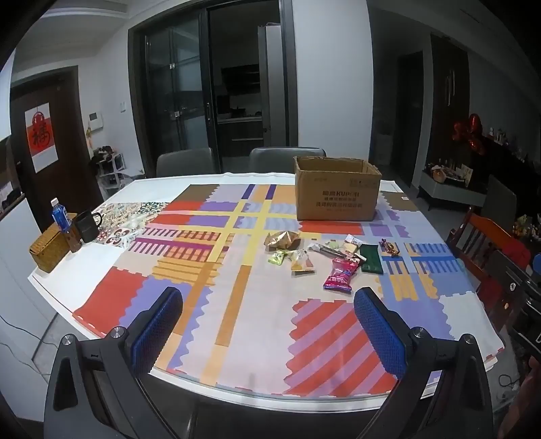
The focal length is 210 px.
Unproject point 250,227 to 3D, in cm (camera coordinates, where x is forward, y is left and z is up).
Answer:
(58.7, 5.1, 0.6)

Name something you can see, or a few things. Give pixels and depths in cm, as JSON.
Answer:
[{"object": "open box", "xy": [336, 189], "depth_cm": 53.1}, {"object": "pink packet", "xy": [340, 274], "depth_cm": 39.2}, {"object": "table", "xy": [112, 290], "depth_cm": 39.3}]

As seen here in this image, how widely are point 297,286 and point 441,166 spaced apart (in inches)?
104.37

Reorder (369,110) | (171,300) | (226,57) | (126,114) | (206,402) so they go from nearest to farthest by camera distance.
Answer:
1. (171,300)
2. (206,402)
3. (369,110)
4. (126,114)
5. (226,57)

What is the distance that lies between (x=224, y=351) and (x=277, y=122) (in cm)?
175.7

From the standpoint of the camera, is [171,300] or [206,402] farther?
[206,402]

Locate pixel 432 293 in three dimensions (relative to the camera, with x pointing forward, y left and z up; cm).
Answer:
(34.1, -36.9, -14.3)

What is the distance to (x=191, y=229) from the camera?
595mm

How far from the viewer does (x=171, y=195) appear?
82.5 centimetres

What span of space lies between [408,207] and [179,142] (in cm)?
195.7

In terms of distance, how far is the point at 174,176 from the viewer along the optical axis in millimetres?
1088

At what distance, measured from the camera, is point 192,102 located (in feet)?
5.107

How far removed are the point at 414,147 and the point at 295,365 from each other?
3.259 metres

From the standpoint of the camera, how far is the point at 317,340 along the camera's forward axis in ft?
1.000

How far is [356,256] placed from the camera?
44.7cm

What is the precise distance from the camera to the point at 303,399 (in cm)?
22.3

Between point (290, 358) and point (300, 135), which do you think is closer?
point (290, 358)

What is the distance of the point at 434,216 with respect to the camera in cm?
188.6
